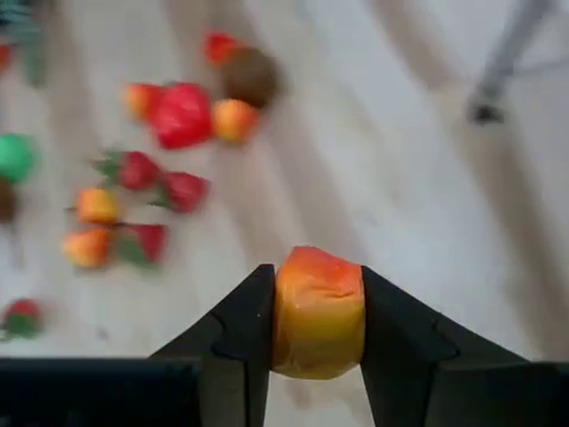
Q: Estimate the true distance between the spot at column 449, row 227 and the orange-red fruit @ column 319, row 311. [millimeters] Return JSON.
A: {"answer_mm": 214}
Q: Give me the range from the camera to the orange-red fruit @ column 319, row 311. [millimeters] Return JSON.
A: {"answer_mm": 87}
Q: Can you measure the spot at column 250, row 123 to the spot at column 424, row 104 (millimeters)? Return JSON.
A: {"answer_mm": 138}
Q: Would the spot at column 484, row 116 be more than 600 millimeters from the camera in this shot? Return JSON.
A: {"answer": false}
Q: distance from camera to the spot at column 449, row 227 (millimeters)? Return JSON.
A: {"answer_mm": 271}
